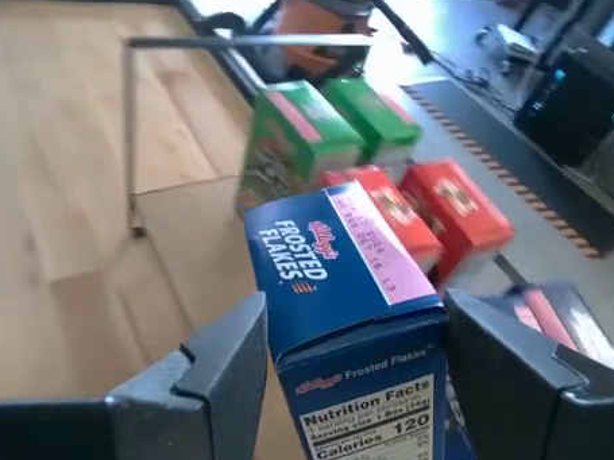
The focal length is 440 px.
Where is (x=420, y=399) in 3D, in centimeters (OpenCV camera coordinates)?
(2.9, 4.4, 11.1)

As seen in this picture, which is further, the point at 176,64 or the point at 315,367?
the point at 176,64

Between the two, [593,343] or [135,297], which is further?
[135,297]

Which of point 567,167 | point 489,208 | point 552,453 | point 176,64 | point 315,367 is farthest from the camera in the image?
point 567,167

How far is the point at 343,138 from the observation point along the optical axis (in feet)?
0.942

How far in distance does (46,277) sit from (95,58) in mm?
332

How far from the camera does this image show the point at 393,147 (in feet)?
1.049

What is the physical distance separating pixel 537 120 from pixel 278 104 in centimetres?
286.8

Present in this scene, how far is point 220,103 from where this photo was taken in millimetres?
568

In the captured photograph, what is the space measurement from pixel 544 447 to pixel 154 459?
54 millimetres

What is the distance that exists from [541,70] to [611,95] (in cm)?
105.4

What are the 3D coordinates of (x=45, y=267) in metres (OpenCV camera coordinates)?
(-0.210, 0.030, 0.354)

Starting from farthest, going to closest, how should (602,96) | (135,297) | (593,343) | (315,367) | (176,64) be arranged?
1. (602,96)
2. (176,64)
3. (135,297)
4. (593,343)
5. (315,367)

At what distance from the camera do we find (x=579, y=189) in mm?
2456

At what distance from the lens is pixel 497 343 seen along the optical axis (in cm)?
7.5

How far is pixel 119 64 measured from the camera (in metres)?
0.562

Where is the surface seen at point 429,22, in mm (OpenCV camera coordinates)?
(1013, -1711, 3590)

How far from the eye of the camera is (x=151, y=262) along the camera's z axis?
15.14 inches

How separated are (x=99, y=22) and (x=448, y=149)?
80.45 inches

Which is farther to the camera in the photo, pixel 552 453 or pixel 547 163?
pixel 547 163

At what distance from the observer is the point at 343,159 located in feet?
0.950

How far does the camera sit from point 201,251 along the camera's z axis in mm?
352

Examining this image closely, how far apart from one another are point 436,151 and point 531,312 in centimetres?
219.6
